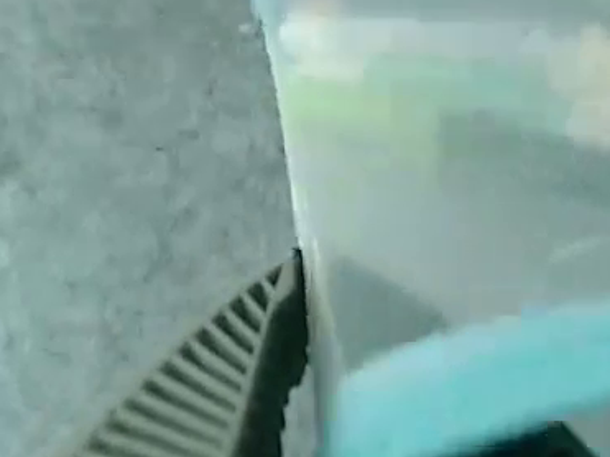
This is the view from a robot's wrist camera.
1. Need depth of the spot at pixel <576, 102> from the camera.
7.0in
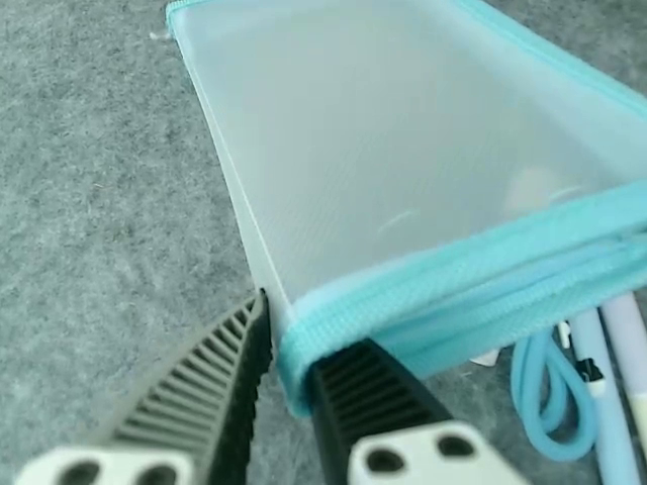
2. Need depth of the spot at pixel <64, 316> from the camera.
6.6in
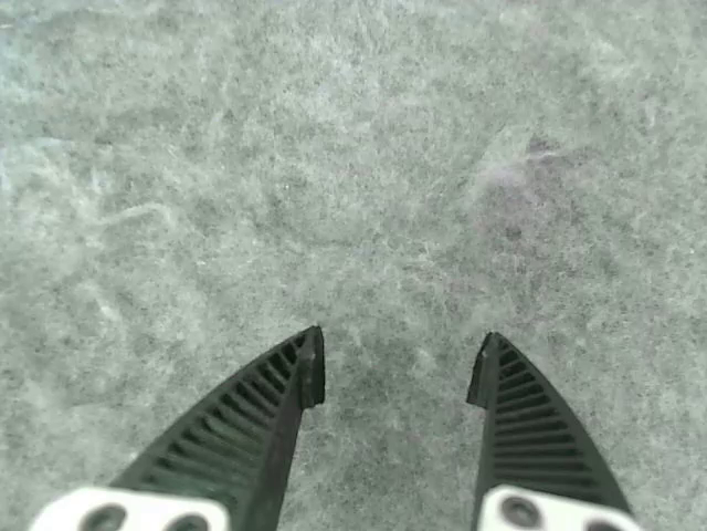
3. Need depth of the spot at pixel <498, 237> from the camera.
5.8in
